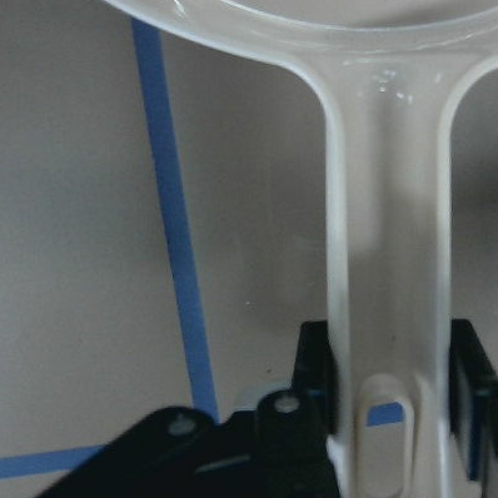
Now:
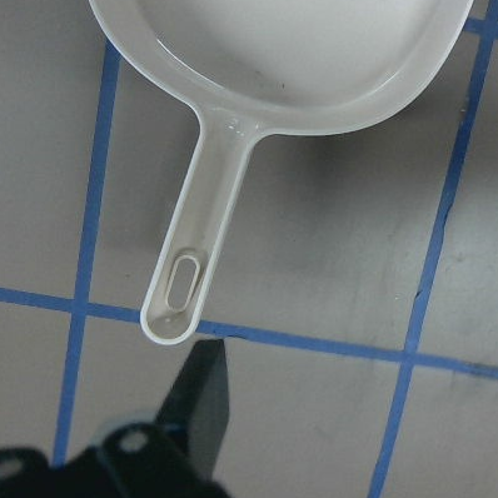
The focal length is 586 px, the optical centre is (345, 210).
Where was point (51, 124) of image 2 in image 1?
[87, 175]
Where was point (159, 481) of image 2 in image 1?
on the gripper
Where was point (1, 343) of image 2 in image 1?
out of view
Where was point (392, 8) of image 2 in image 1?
out of view
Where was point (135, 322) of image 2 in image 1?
hidden
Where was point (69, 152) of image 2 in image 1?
[127, 210]
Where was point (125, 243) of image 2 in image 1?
[253, 322]
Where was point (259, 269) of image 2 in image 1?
[465, 300]
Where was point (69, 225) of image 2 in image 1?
[162, 322]
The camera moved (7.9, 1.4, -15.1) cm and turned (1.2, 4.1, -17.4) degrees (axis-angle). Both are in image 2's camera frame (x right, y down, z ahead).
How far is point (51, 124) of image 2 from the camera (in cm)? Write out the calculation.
Same point in image 1: (87, 175)
Lens distortion: small
Without the rotation = (87, 175) rotated by (-1.2, -4.1, 17.4) degrees = (58, 102)
Shift in y = 102 - 124 = -22 px
Pixels from centre = 102 - 210 = -108 px
Depth = (focal length * move down - pixels from centre * move ahead) / shift = (586 * 1.4 - (-108) * (-15.1)) / (-22) = (820.4 - 1630.8) / (-22) = -810.4 / (-22) = 36.8 cm
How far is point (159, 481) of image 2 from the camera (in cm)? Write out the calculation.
Same point in image 1: it moves with the camera, so can't triangulate
Estimated depth ≈ 8.5 cm
